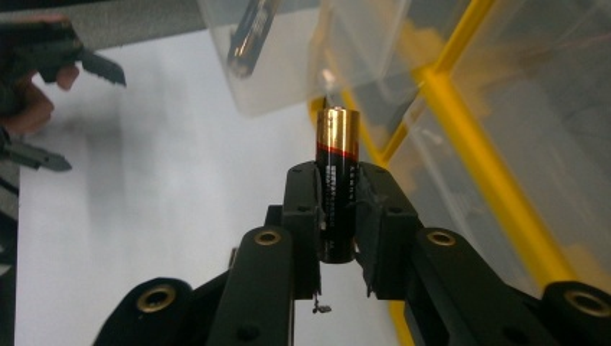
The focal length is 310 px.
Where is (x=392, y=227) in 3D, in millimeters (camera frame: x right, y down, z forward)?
(21, 13, 74)

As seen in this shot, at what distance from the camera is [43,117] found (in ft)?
1.051

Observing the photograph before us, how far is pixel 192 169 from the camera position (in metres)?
0.362

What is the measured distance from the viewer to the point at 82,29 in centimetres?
124.0

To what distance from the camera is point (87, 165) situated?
0.360 m

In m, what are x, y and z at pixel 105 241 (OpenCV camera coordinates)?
(-0.208, 0.072, 0.325)

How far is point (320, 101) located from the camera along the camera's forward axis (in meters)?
0.356

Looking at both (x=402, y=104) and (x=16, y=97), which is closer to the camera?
(x=402, y=104)

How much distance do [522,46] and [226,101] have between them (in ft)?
1.129

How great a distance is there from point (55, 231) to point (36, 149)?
124 millimetres

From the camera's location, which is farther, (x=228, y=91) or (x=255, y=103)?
(x=228, y=91)

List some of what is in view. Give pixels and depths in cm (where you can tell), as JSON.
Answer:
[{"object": "bin", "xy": [288, 65], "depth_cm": 12.2}, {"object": "held battery", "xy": [337, 180]}]

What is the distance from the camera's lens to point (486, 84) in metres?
0.129

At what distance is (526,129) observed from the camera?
11.7cm

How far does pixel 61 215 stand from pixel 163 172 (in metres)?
0.113

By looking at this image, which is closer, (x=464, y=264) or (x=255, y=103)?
(x=464, y=264)

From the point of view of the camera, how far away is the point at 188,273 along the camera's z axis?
1.035 ft

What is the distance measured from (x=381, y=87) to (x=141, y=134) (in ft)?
1.030
